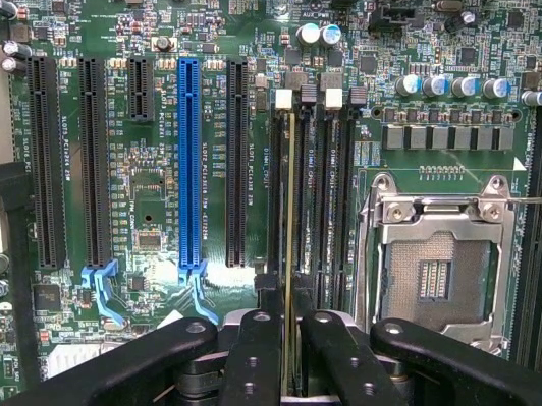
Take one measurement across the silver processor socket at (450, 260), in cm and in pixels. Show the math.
True size ≈ 7.6 cm
Opposite edges: (358, 254), (506, 265)
Size in the image = √((506 - 358)² + (265 - 254)²) = 148 px
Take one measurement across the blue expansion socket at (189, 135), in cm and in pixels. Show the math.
True size ≈ 9.3 cm
Opposite edges: (188, 57), (191, 270)
Size in the image = √((191 - 188)² + (270 - 57)²) = 213 px
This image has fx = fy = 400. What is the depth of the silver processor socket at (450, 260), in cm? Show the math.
Depth = focal length · true size / size in the image = 400 · 7.6 / 148 = 20.5 cm
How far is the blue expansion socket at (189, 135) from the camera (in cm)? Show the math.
Depth = focal length · true size / size in the image = 400 · 9.3 / 213 = 17.5 cm
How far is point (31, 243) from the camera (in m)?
0.181
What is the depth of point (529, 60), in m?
0.184
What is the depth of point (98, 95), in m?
0.169
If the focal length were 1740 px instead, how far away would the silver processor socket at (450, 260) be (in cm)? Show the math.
Depth = focal length · true size / size in the image = 1740 · 7.6 / 148 = 89.4 cm
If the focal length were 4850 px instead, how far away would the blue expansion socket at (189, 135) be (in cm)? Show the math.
Depth = focal length · true size / size in the image = 4850 · 9.3 / 213 = 211.8 cm
